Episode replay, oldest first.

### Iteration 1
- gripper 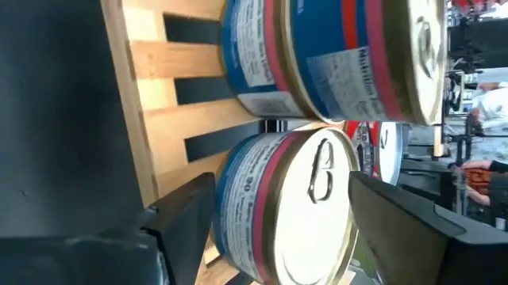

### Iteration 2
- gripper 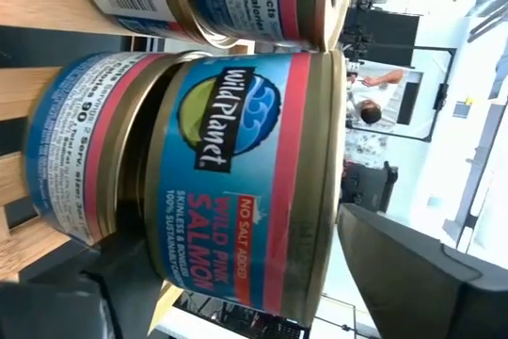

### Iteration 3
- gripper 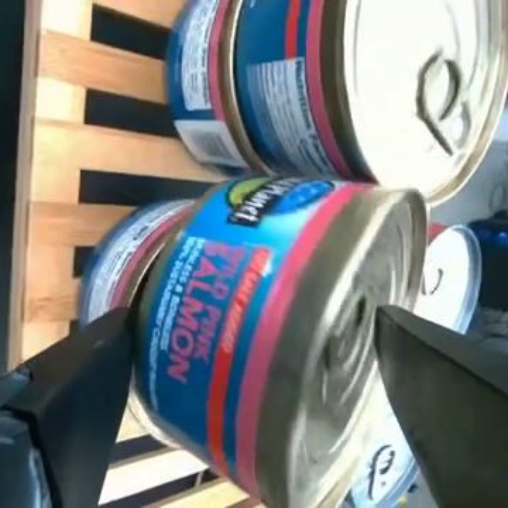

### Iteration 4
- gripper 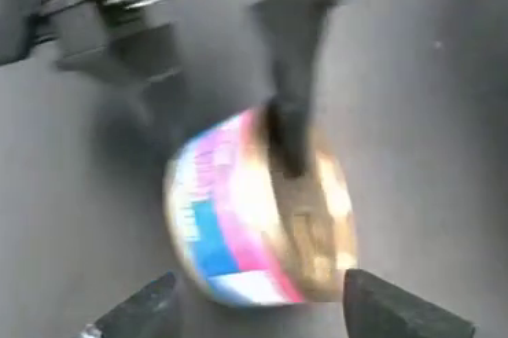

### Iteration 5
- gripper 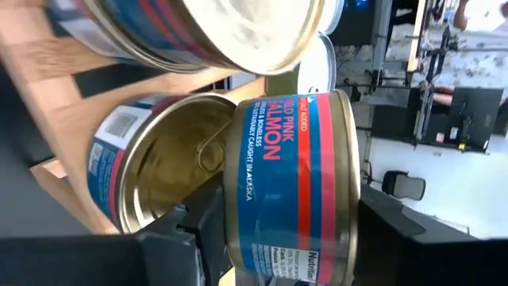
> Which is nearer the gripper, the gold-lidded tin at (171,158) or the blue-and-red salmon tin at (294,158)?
Pretty sure it's the blue-and-red salmon tin.
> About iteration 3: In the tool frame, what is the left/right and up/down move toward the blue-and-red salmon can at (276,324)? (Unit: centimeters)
It needs 0.3 centimeters right and 1.3 centimeters up.
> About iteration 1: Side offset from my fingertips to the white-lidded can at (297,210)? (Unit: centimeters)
0.9 centimeters right.
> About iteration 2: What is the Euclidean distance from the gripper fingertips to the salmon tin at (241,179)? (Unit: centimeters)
Around 3.8 centimeters, I'd say.
